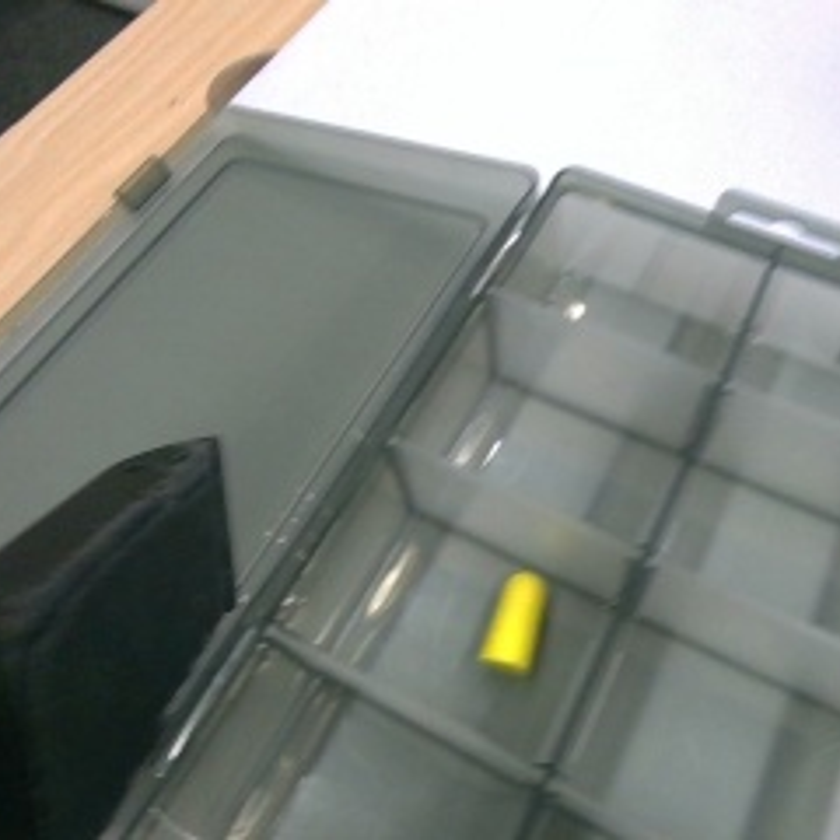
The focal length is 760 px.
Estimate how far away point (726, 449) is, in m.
0.204
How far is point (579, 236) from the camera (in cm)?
23.5
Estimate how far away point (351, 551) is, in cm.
20.5
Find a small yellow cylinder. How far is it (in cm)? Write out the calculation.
Position in the image: (516, 628)
Endpoints: (502, 671), (534, 575)
Span in pixels = √((534 − 502)² + (671 − 575)²) = 101 px
True span ≈ 2.5 cm
Distance = focal length × true span / span in pixels = 760 × 2.5 / 101 = 18.8 cm
